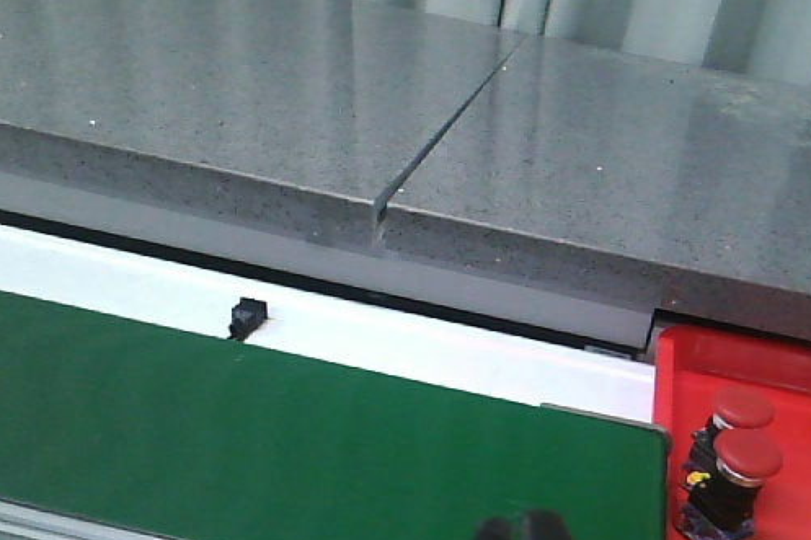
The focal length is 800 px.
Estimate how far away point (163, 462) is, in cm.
39.6
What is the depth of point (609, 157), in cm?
75.6
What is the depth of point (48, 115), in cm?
65.7
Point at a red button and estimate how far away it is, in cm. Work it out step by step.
Location: (749, 452)
Edges: (717, 454), (780, 454)
Apparent span = 780 - 717 = 63 px
Physical span ~ 3.5 cm
Distance from the camera = focal length * physical span / apparent span = 800 * 3.5 / 63 = 44.4 cm
